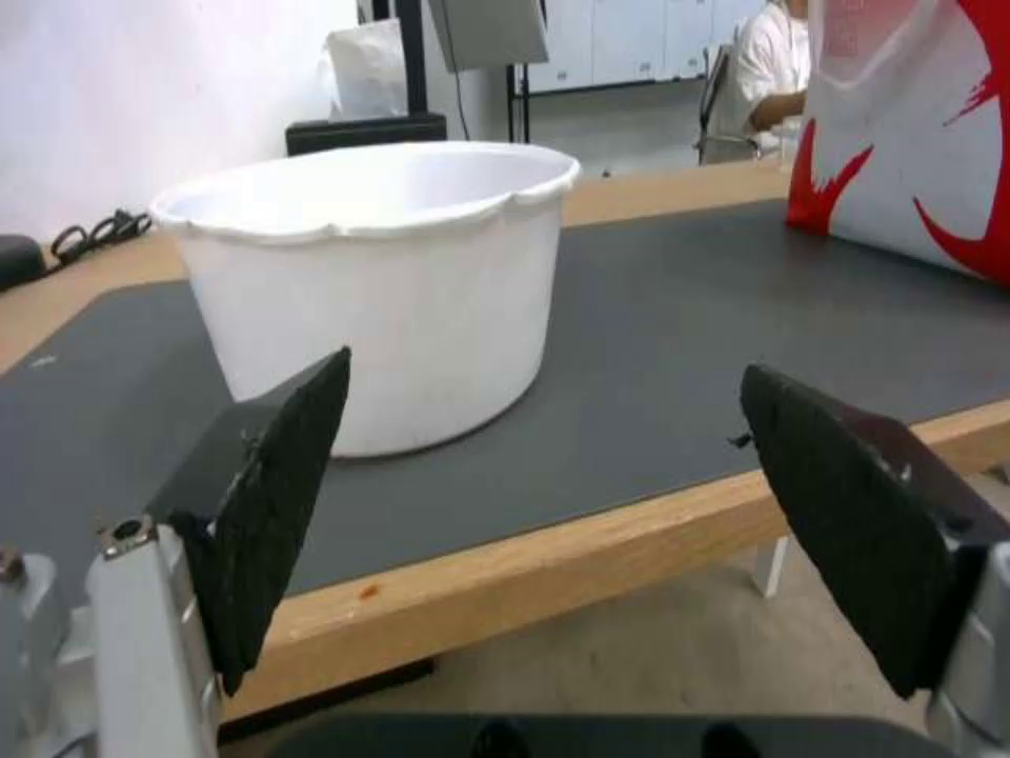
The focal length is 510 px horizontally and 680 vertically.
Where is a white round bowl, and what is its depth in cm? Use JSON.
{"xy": [384, 284], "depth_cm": 21.9}
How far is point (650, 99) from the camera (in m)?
3.114
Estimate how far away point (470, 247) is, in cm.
23.2
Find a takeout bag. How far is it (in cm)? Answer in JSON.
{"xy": [915, 126], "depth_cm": 39.7}
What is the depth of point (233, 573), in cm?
8.1
